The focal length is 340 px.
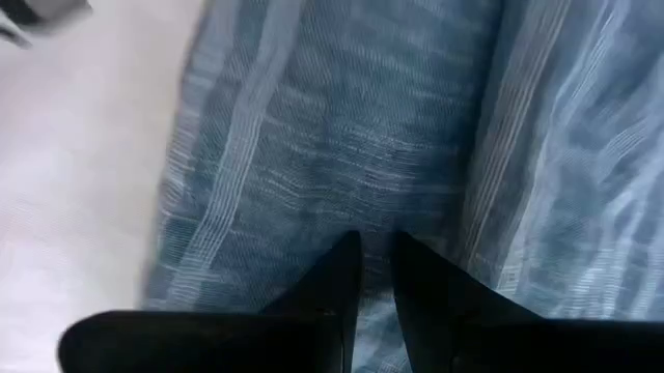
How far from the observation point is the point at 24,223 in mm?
124

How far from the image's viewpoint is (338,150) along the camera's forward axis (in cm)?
10.7

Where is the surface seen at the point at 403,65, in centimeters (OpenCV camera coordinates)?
(2.1, -3.9, 10.5)

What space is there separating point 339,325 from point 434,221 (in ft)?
0.220

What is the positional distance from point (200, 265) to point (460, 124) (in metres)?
0.097

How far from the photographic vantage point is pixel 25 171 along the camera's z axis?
0.392 ft

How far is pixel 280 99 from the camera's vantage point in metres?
0.102

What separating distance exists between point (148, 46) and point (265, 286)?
9.2cm

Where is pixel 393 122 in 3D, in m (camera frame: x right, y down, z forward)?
(0.019, -0.022, 0.107)

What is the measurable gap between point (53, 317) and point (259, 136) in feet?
0.382

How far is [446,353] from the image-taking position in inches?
2.42

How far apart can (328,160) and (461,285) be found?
56 mm

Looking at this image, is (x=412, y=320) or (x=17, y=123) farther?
(x=17, y=123)

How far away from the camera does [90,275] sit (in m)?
0.132

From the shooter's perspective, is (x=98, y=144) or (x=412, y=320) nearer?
(x=412, y=320)

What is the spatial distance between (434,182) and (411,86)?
33mm

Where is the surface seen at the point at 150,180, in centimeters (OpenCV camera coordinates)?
(-7.0, -0.4, 12.6)

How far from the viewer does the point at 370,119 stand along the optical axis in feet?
0.348

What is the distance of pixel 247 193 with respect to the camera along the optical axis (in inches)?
4.20

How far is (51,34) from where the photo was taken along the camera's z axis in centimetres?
11.1
